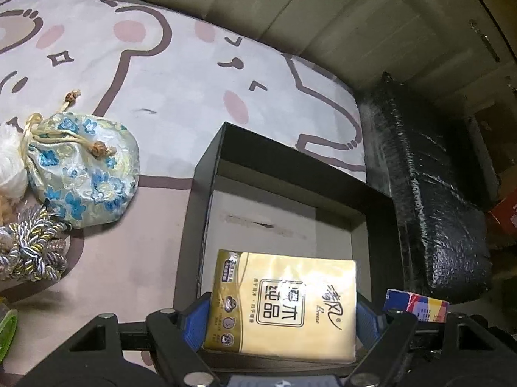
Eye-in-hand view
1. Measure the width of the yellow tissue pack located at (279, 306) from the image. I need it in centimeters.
6.8
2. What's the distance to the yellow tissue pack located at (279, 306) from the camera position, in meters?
0.128
